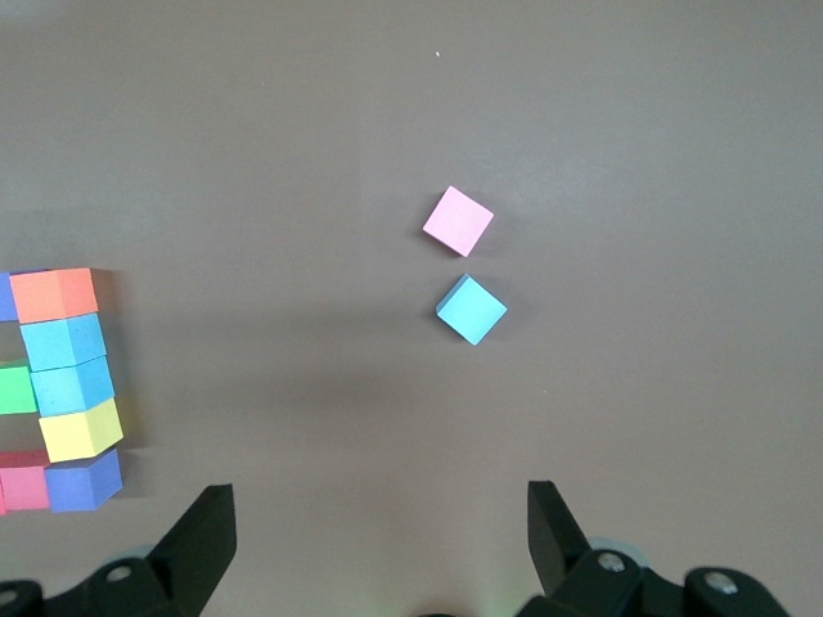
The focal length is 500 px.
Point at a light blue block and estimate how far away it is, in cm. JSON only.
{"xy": [58, 343], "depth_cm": 61.0}
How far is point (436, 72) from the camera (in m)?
0.61
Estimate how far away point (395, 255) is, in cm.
64.3
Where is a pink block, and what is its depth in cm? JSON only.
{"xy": [458, 221], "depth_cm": 58.2}
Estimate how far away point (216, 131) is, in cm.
62.7
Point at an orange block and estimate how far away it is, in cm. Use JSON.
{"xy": [55, 295], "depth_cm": 60.3}
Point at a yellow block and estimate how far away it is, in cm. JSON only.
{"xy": [75, 436], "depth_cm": 62.7}
